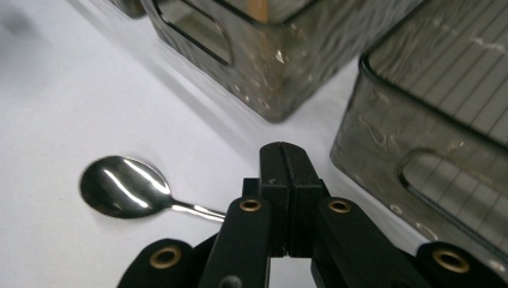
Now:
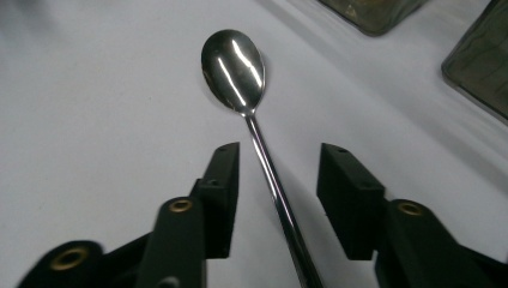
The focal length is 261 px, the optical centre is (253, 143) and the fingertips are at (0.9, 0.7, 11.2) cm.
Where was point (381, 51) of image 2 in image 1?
[282, 137]
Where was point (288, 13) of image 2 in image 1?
[200, 102]
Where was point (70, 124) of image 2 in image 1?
out of view
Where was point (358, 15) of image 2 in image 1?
[261, 103]
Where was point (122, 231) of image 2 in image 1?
out of view
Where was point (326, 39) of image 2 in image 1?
[233, 126]
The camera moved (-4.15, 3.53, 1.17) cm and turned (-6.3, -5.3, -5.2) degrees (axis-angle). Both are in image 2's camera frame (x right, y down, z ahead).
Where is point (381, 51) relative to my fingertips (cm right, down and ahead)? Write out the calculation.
Match in image 1: (282, 137)
Lens distortion: small
Corrected for the turn = (282, 137) rotated by (6.3, 5.3, 5.2) degrees = (309, 112)
Parallax in x = 309 − 381 = -72 px
Pixels from centre = 309 − 253 = 56 px
Depth = (focal length × move right − pixels from centre × move ahead) ÷ parallax = (261 × (-4.15) − 56 × 1.17) ÷ (-72) = (-1083.15 − 65.52) ÷ (-72) = -1148.67 ÷ (-72) = 16.0 cm
Right of the camera = (x − centre x) × depth ÷ focal length = (381 − 253) × 16.0 ÷ 261 = 7.8 cm
Down from the camera = (y − centre y) × depth ÷ focal length = (51 − 143) × 16.0 ÷ 261 = -5.6 cm
From the fingertips = (right, down, depth) − fingertips = (7.8, -5.6, 16.0) − (0.9, 0.7, 11.2) = (6.9, -6.3, 4.8) cm
Is that point where the fingertips would close? no
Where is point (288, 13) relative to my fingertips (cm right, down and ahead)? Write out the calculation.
Match in image 1: (200, 102)
Lens distortion: small
Corrected for the turn = (200, 102) rotated by (6.3, 5.3, 5.2) degrees = (229, 69)
Parallax in x = 229 − 288 = -59 px
Pixels from centre = 229 − 253 = -24 px
Depth = (focal length × move right − pixels from centre × move ahead) ÷ parallax = (261 × (-4.15) − (-24) × 1.17) ÷ (-59) = (-1083.15 − (-28.08)) ÷ (-59) = -1055.07 ÷ (-59) = 17.9 cm
Right of the camera = (x − centre x) × depth ÷ focal length = (288 − 253) × 17.9 ÷ 261 = 2.4 cm
Down from the camera = (y − centre y) × depth ÷ focal length = (13 − 143) × 17.9 ÷ 261 = -8.9 cm
From the fingertips = (right, down, depth) − fingertips = (2.4, -8.9, 17.9) − (0.9, 0.7, 11.2) = (1.5, -9.6, 6.7) cm
Is that point where the fingertips would close? no
